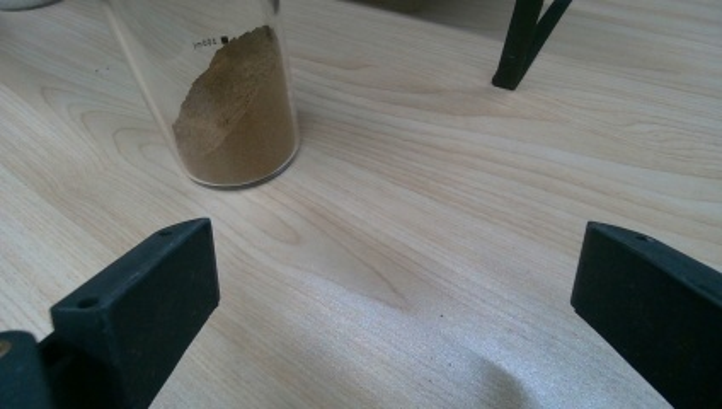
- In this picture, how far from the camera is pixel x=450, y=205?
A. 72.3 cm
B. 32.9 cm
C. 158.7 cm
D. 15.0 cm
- D.
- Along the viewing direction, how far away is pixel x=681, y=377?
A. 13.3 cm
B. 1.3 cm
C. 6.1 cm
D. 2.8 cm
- C.
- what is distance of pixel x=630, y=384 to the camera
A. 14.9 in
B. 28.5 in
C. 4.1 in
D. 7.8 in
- C.
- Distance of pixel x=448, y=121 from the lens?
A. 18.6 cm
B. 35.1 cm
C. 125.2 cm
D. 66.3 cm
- A.
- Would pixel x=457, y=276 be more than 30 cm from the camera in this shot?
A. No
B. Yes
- A.
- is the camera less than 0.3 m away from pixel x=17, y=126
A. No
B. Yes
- B.
